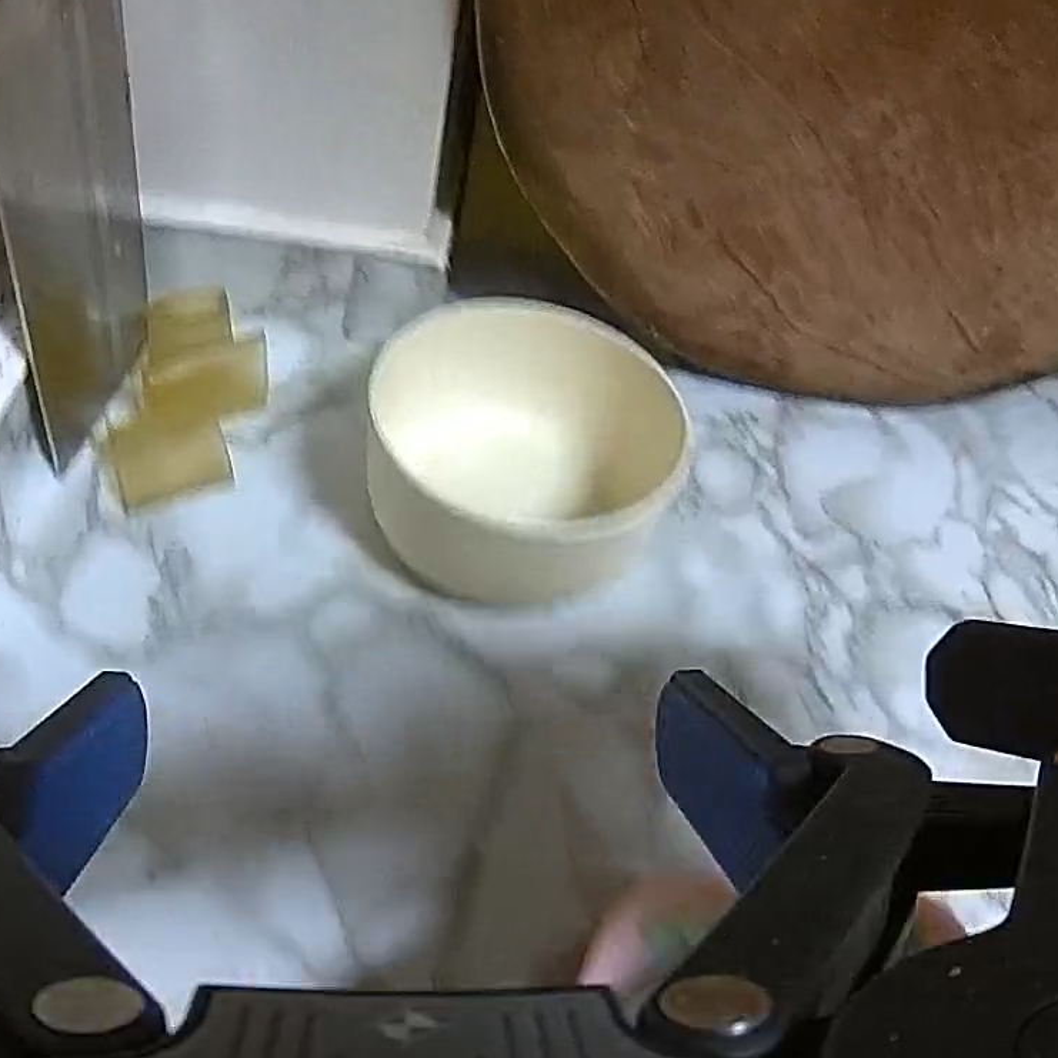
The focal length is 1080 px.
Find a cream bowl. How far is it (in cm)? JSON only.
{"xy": [530, 440], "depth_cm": 42.6}
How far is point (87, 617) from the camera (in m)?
0.350
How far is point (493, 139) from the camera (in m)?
0.411
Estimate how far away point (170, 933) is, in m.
0.275
